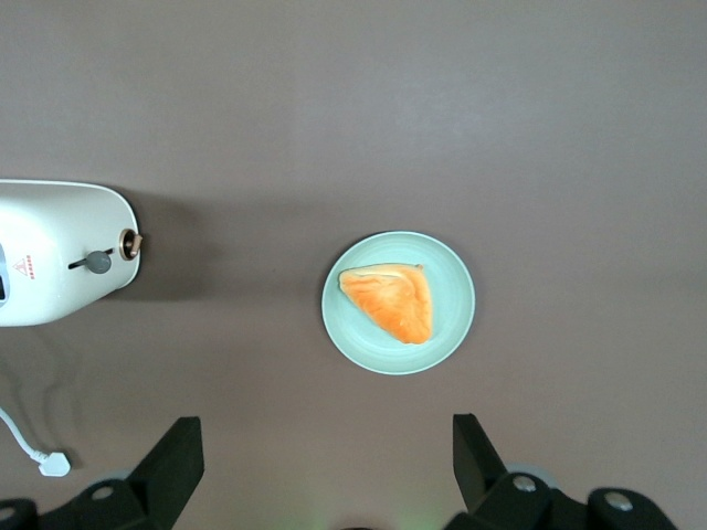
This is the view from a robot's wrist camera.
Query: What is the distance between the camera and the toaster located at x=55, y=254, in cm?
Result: 40.4 cm or so.
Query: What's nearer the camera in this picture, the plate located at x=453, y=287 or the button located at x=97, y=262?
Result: It's the button.
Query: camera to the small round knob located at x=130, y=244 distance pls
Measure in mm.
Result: The depth is 515 mm.
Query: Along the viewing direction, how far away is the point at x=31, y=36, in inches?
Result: Close to 19.4 in.
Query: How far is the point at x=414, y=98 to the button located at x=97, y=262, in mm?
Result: Roughly 398 mm.
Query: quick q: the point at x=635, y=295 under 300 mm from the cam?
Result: No.
